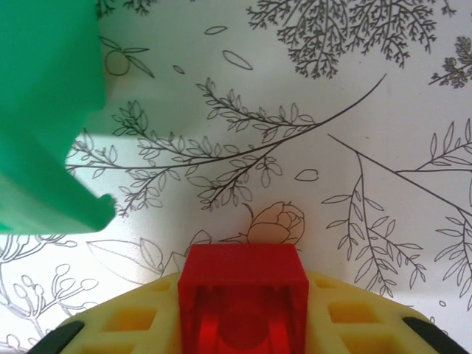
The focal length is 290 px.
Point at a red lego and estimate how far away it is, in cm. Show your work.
Position in the image: (243, 291)
Opposite edges: (179, 298), (307, 298)
Apparent span = 307 - 179 = 128 px
Physical span ~ 3.1 cm
Depth = focal length * physical span / apparent span = 290 * 3.1 / 128 = 7.0 cm
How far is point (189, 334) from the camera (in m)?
0.069
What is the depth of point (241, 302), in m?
0.074
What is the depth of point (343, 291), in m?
0.074
